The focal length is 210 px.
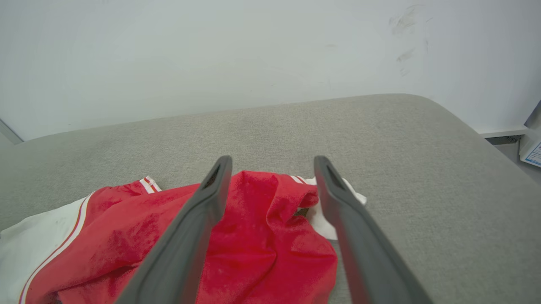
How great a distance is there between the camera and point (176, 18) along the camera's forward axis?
508 millimetres

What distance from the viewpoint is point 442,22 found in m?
0.508

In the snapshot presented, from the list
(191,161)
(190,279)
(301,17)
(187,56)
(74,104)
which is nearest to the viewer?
(190,279)

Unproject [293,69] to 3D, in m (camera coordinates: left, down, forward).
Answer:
(-0.067, -0.229, 0.585)

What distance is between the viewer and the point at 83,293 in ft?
0.602

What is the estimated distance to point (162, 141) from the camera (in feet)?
1.280

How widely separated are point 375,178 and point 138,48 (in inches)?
25.75

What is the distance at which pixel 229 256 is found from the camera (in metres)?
0.197

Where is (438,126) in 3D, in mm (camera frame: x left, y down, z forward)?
(-285, -39, 341)

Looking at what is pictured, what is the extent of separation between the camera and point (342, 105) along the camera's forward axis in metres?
0.428

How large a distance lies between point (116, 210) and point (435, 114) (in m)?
0.521

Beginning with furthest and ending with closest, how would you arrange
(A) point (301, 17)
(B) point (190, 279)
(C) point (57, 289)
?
(A) point (301, 17)
(C) point (57, 289)
(B) point (190, 279)

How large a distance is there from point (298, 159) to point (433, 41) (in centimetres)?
55.2

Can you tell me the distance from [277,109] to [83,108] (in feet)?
2.244

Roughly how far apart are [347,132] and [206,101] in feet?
1.516

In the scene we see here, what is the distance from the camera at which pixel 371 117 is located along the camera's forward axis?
378mm

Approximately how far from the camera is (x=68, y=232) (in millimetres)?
252

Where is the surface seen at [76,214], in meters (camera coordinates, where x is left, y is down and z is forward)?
(0.267, 0.089, 0.274)

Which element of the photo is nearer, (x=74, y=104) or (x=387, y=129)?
(x=387, y=129)

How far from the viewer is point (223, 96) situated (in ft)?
2.088

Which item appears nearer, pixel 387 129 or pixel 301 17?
pixel 387 129

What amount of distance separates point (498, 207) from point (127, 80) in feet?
2.748

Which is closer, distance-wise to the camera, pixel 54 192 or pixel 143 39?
pixel 54 192
